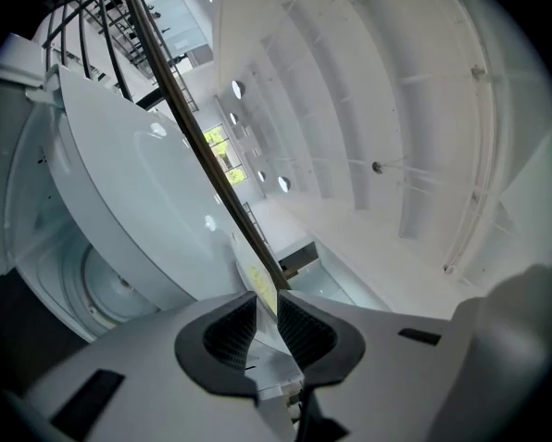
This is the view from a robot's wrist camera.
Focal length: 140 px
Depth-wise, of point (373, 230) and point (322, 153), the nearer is point (373, 230).
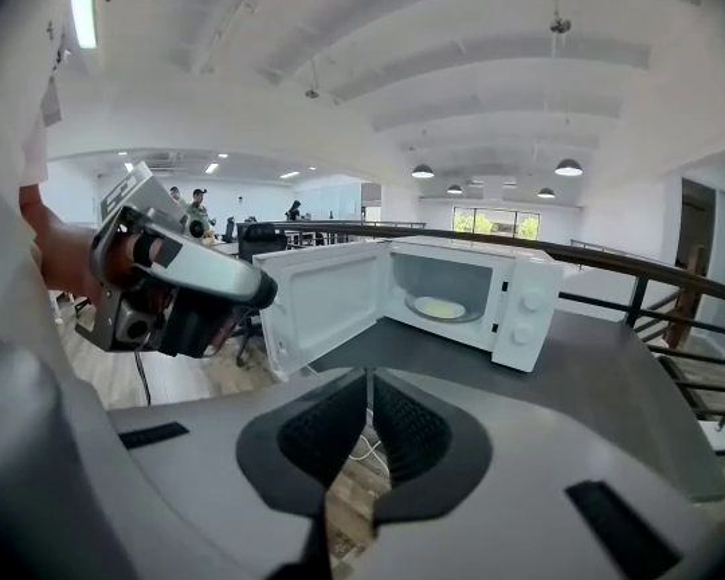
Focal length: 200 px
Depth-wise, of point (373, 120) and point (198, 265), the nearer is point (198, 265).
